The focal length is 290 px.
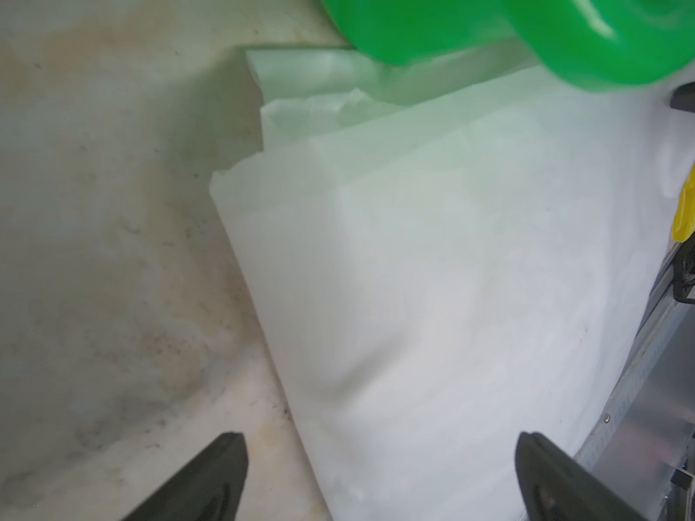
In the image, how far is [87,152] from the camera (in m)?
0.094

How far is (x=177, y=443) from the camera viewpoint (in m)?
0.113

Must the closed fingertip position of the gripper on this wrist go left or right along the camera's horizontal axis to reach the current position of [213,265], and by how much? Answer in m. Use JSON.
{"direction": "left", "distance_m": 0.057}

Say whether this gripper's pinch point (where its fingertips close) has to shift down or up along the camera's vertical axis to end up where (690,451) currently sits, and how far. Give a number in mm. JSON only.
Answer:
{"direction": "down", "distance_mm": 316}

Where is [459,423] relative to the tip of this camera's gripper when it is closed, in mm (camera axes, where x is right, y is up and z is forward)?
(45, -17, 39)

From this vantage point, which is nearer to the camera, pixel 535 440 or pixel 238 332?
pixel 535 440

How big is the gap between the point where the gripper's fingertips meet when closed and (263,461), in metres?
0.064

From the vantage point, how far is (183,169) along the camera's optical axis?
0.342ft

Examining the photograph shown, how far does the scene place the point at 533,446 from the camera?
75 millimetres

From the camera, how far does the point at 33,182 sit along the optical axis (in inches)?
3.56

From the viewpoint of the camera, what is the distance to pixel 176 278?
107 millimetres

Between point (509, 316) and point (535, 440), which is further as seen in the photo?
point (509, 316)

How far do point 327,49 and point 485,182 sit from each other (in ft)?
0.244

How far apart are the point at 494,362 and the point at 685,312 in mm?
487

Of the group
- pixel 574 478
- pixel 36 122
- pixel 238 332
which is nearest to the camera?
pixel 574 478

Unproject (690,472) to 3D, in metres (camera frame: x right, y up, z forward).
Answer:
(0.745, -0.428, 0.542)

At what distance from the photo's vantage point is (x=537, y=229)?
0.123m

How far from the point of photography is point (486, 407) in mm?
134

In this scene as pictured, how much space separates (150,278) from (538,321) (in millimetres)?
165

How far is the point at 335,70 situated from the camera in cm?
11.1

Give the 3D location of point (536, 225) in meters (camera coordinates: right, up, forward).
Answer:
(0.083, 0.014, 0.122)

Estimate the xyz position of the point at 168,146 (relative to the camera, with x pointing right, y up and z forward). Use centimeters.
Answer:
(-5.7, 3.4, 10.2)

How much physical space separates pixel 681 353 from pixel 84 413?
674 mm

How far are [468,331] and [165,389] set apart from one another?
119 mm

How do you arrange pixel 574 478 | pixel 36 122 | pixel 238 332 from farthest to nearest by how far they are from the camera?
pixel 238 332
pixel 36 122
pixel 574 478

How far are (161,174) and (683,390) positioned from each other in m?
0.752
